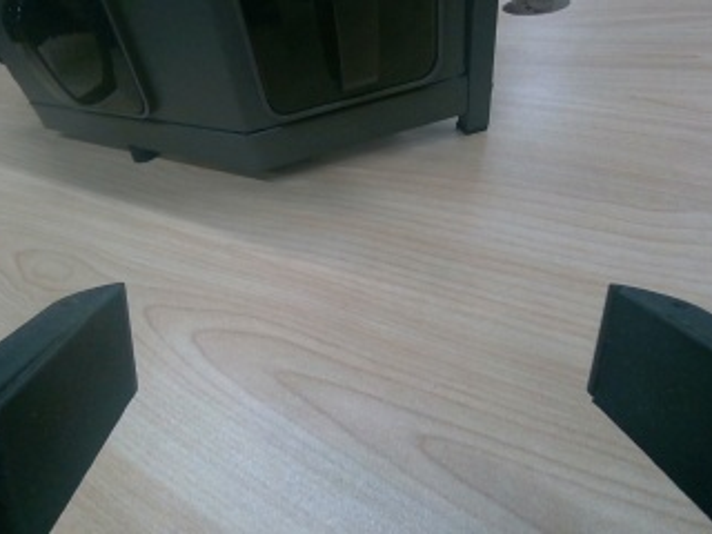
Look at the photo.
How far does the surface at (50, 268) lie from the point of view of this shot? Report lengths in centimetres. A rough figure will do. around 21 centimetres
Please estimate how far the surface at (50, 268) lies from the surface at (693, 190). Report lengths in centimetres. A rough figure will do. around 27 centimetres
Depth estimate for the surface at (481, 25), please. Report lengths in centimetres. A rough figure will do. around 21 centimetres
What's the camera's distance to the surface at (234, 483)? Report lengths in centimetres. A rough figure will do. around 12 centimetres
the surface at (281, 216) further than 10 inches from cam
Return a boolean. false
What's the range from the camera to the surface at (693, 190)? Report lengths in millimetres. around 190 millimetres
